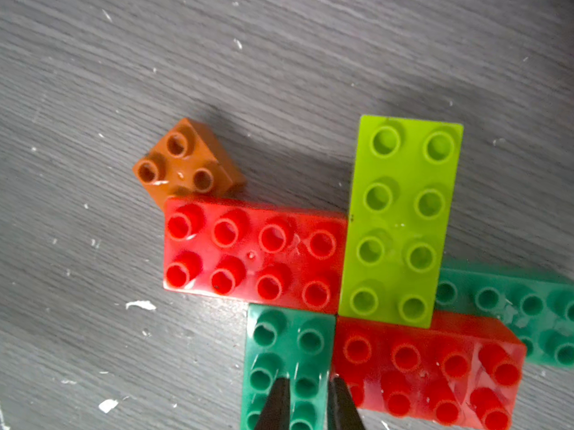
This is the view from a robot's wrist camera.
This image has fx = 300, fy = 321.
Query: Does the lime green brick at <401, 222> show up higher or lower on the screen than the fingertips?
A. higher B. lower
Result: A.
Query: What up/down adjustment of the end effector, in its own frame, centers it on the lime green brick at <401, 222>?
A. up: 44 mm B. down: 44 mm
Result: A.
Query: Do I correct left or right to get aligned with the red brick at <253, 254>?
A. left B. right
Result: A.
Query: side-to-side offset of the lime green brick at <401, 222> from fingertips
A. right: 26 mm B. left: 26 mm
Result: A.
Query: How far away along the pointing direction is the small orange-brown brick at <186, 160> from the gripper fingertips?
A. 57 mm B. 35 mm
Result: A.
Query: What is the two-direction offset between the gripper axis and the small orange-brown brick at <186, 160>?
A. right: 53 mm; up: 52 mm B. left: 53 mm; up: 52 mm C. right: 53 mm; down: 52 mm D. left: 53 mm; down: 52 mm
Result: B.
